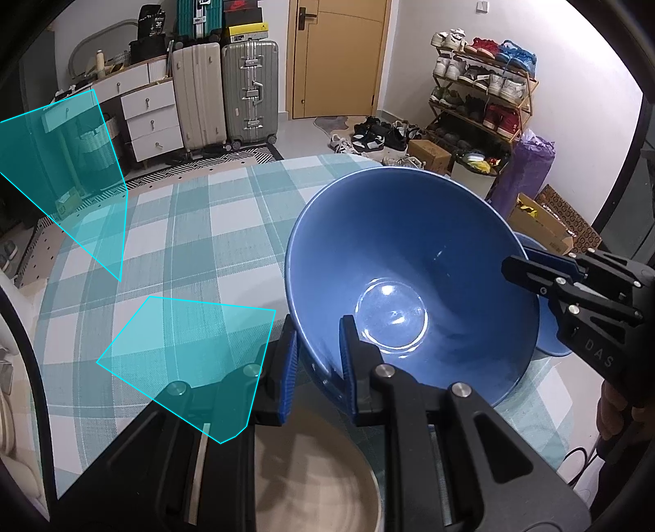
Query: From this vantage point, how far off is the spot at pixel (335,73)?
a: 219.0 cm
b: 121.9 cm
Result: a
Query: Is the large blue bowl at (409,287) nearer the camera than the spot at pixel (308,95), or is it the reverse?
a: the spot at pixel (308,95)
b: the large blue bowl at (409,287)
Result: b
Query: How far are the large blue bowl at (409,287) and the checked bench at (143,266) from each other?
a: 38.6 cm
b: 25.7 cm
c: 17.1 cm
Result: a
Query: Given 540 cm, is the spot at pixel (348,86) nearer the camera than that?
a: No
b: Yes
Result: b
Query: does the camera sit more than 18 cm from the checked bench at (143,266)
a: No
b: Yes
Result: b
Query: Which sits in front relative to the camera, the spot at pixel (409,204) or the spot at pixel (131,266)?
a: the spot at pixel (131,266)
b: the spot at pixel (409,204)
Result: b
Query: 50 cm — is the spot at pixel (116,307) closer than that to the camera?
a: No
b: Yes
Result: b
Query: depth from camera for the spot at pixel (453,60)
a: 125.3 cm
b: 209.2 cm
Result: a
